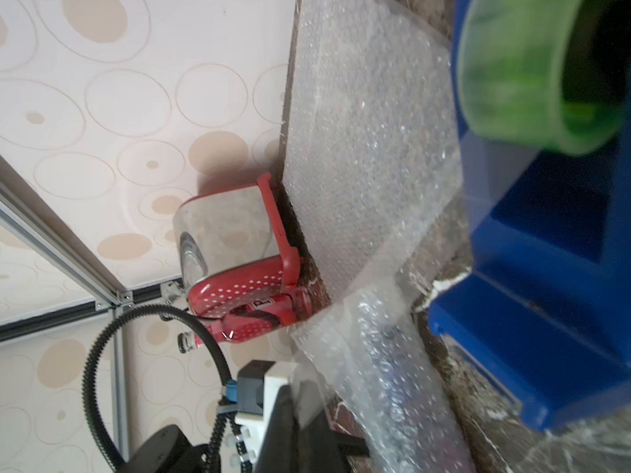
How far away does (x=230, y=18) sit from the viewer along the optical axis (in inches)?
13.98

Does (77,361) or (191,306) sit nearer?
(191,306)

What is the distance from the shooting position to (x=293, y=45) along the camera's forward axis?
1.167 ft

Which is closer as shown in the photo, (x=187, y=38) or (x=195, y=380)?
(x=187, y=38)

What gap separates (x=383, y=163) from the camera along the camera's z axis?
0.24 metres

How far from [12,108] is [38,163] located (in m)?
0.09

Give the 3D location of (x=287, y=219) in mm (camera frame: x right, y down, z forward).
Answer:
(-53, -30, 552)

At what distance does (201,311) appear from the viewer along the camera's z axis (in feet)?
1.63

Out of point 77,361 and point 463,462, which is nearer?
point 463,462

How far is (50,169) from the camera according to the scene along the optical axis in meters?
0.43

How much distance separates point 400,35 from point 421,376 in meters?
0.20

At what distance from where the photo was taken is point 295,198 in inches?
18.36

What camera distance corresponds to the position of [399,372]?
204 mm

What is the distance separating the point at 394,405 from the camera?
0.682ft

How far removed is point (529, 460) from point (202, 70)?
0.48 m

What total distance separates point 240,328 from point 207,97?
1.073ft

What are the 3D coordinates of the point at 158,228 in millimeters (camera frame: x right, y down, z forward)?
(-342, -16, 638)
